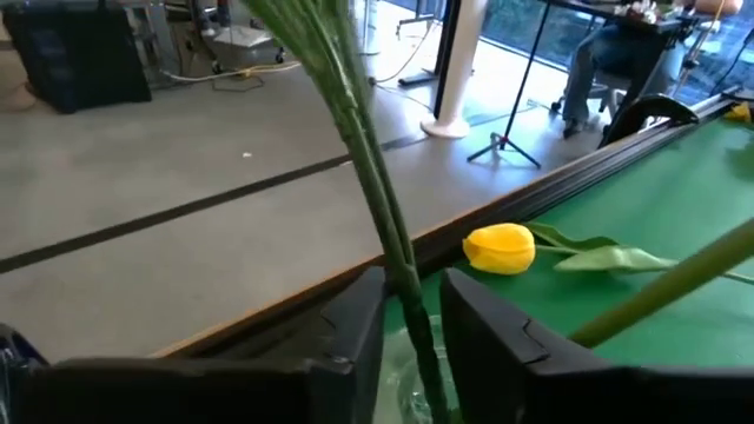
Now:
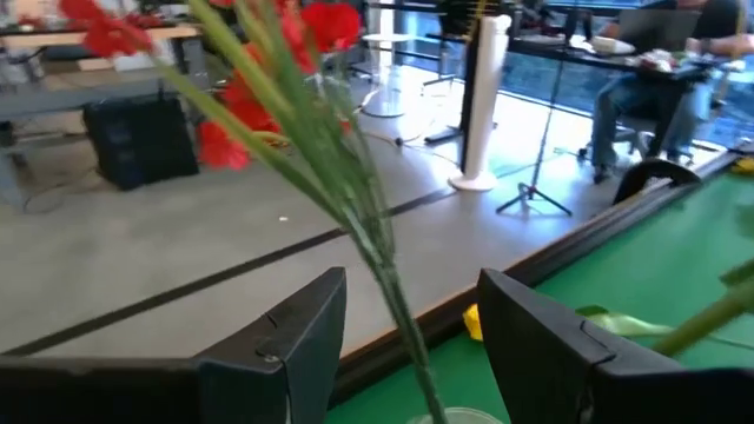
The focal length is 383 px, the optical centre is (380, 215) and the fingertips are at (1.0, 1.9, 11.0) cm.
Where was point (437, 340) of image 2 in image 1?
[428, 271]
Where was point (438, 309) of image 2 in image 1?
[422, 239]
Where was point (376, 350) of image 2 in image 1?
[356, 277]
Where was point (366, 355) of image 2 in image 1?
[350, 281]
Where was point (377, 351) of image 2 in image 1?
[356, 278]
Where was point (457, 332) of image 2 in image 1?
[450, 262]
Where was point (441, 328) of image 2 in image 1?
[427, 258]
